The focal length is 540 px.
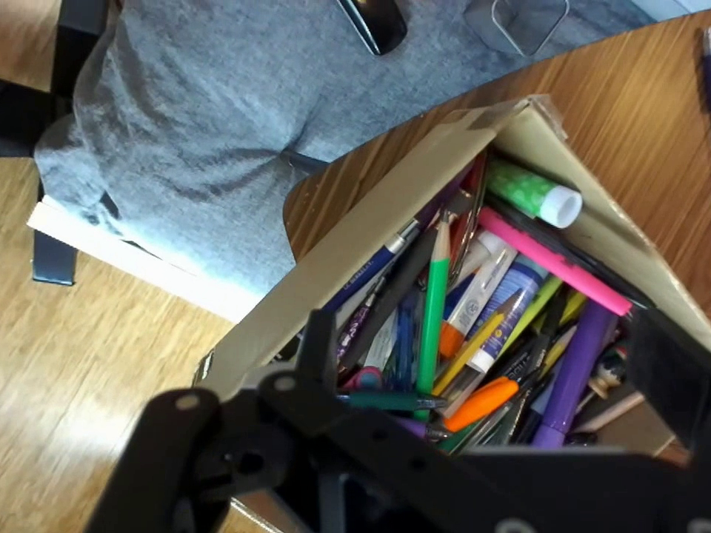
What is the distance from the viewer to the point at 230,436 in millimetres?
111

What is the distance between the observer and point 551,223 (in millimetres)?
299

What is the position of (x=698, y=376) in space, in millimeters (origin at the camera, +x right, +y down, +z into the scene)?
(79, 26, 122)

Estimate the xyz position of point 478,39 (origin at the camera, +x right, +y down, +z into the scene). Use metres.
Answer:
(0.184, -0.340, 0.808)

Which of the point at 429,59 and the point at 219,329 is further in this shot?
the point at 219,329

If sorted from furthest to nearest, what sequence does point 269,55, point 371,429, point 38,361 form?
point 38,361 → point 269,55 → point 371,429

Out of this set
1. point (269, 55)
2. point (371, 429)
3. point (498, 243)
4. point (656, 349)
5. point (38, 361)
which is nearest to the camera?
point (371, 429)

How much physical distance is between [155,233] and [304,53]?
0.339 m

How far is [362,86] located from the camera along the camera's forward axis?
79.0cm

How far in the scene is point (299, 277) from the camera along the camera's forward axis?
0.310 metres

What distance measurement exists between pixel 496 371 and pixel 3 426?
136.1cm

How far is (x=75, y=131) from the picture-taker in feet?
2.764

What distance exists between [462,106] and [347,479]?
0.289 metres

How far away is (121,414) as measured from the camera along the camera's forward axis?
4.420ft

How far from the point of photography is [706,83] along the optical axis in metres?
0.362

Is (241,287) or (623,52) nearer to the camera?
(623,52)

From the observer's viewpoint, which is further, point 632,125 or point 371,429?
point 632,125

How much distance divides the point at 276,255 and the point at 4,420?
3.026ft

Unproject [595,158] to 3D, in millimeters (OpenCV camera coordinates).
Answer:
(164, -74, 364)

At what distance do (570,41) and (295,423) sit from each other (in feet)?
2.795

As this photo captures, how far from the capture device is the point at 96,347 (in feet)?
4.276

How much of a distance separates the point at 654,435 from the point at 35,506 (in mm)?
1501

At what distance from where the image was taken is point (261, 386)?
116mm
